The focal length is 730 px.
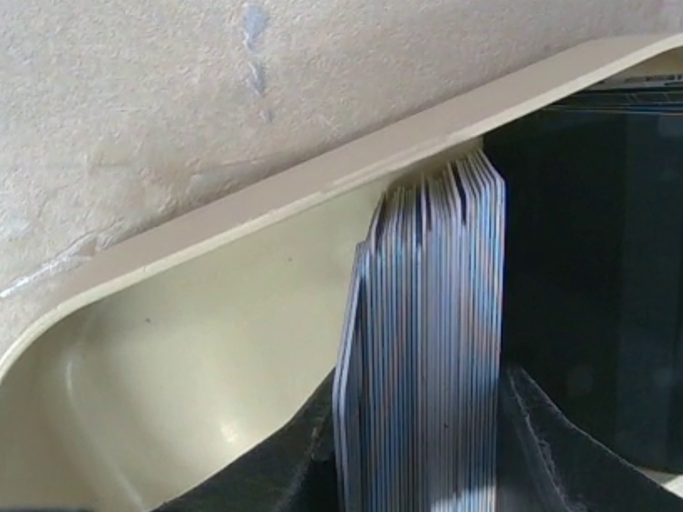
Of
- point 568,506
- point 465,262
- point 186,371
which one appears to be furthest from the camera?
point 186,371

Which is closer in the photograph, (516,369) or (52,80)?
(516,369)

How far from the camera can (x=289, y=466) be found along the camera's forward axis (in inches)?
3.58

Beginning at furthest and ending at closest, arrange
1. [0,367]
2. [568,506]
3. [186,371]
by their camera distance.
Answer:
[186,371] → [0,367] → [568,506]

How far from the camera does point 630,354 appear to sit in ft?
0.465

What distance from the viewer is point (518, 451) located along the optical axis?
93mm

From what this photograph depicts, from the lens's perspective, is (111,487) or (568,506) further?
(111,487)

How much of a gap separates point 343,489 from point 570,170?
0.267ft

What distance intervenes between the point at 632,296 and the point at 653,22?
3.14 inches

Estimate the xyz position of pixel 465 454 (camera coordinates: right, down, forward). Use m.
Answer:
(0.023, 0.037, 0.130)

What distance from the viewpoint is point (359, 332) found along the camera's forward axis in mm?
123

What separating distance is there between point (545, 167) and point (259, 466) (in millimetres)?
88

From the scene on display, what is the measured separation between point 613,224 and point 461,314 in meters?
0.040

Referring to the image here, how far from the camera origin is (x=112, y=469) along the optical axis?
0.187 m

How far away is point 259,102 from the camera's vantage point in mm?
170

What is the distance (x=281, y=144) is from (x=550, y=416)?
94mm

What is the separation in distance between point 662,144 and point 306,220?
0.082 metres

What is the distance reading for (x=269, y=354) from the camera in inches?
7.32

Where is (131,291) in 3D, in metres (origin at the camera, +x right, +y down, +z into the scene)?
(-0.048, 0.009, 0.177)

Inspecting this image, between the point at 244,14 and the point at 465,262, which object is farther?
the point at 244,14

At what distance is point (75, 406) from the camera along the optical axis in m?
0.183

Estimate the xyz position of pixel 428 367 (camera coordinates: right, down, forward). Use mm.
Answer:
(15, 20, 126)

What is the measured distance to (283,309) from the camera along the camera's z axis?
0.599 ft
